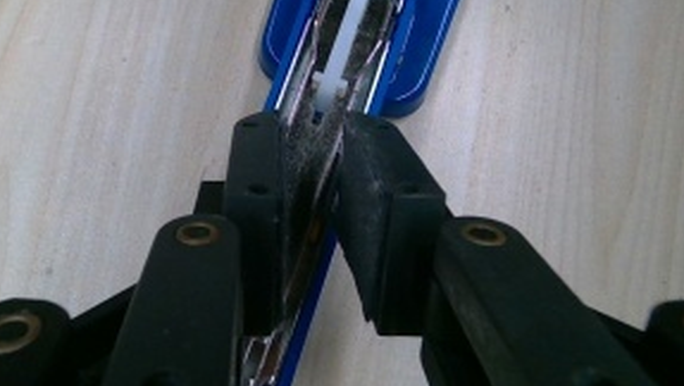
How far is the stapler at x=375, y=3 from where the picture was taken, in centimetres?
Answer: 12.4 cm.
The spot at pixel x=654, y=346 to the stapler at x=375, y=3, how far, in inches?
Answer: 3.5 in.
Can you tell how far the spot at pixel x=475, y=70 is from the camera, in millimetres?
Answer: 157 mm.
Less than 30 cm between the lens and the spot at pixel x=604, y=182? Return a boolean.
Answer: True
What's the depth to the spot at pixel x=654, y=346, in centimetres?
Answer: 6.8 cm.
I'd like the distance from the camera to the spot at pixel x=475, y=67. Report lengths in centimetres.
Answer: 15.7 cm.
